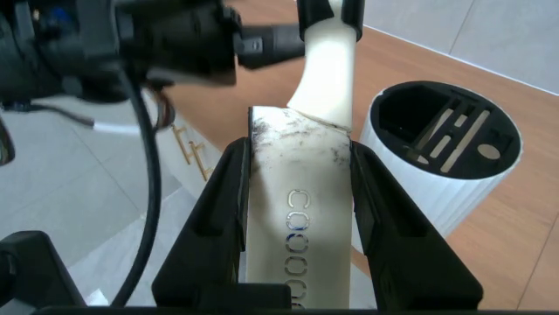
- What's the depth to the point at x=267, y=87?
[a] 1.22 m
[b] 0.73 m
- b
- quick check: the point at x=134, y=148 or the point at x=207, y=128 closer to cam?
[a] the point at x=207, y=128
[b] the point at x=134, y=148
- a
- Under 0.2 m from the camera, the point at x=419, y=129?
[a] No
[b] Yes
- a
